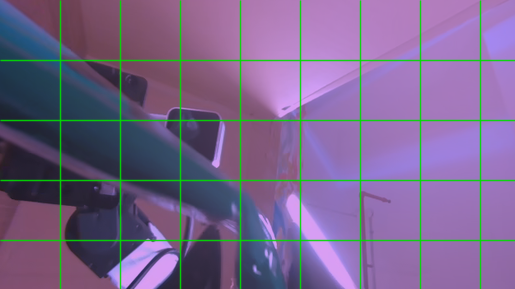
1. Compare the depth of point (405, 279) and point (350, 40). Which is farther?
Point (405, 279).
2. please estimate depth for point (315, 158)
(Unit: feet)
9.6ft.
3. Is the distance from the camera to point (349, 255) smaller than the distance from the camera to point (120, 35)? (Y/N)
N.
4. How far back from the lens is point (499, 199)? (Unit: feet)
5.7ft.
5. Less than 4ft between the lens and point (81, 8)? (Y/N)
Y.
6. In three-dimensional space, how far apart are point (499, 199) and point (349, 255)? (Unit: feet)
4.4ft.
